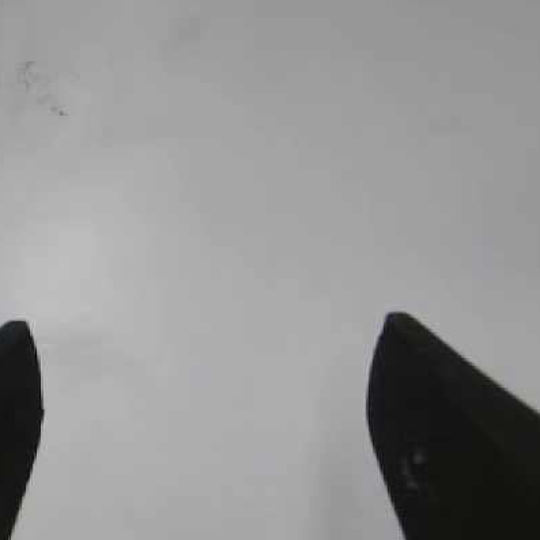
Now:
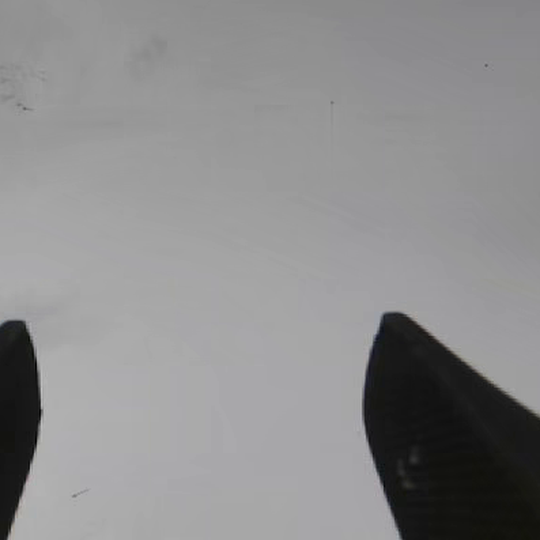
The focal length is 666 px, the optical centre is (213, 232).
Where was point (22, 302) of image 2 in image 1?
[70, 336]
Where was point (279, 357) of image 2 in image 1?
[293, 394]
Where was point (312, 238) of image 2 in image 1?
[334, 269]
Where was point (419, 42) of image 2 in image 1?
[481, 7]
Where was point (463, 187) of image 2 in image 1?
[496, 206]
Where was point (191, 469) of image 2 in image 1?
[212, 496]
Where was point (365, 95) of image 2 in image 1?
[409, 87]
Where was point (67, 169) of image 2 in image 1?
[104, 189]
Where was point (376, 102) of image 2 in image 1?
[419, 96]
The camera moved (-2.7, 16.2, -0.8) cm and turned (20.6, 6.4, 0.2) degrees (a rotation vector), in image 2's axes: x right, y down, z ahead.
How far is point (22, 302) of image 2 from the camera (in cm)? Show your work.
Same point in image 1: (70, 336)
Lens distortion: small
Corrected for the turn = (70, 336) rotated by (-20.6, -6.4, -0.2) degrees = (-36, 618)
Parallax in y = 618 - 302 = 316 px
Pixels from centre = 618 - 232 = 386 px
Depth = (focal length * move down - pixels from centre * move ahead) / parallax = (666 * 16.2 - 386 * (-0.8)) / 316 = (10789.2 - (-308.8)) / 316 = 11098 / 316 = 35.1 cm
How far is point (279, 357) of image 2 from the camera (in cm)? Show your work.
Same point in image 1: (293, 394)
Lens distortion: small
Corrected for the turn = (293, 394) rotated by (-20.6, -6.4, -0.2) degrees = (226, 683)
Parallax in y = 683 - 357 = 326 px
Pixels from centre = 683 - 232 = 451 px
Depth = (focal length * move down - pixels from centre * move ahead) / parallax = (666 * 16.2 - 451 * (-0.8)) / 326 = (10789.2 - (-360.8)) / 326 = 11150 / 326 = 34.2 cm
